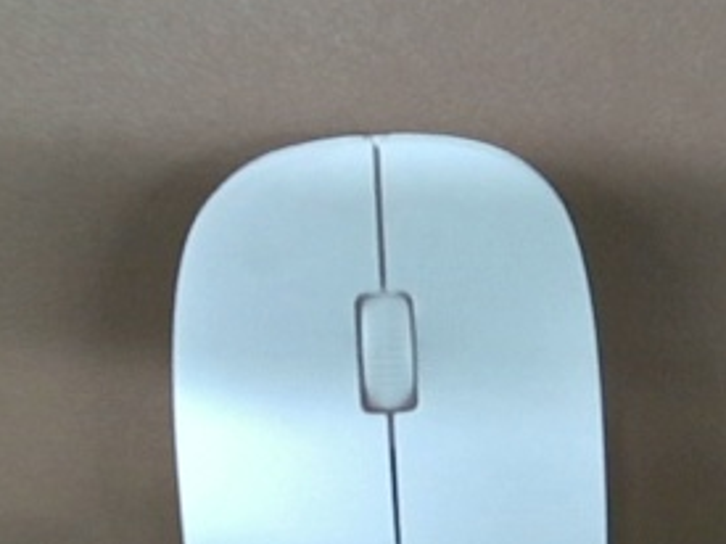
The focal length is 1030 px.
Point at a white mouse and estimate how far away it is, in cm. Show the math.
Position in the image: (386, 479)
Endpoints: (176, 498), (606, 475)
Size in the image = √((606 − 176)² + (498 − 475)²) = 431 px
True size ≈ 5.9 cm
Depth = focal length × true size ÷ size in the image = 1030 × 5.9 ÷ 431 = 14.1 cm
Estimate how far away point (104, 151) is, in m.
0.146
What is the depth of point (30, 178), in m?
0.146
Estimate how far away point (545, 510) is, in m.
0.142
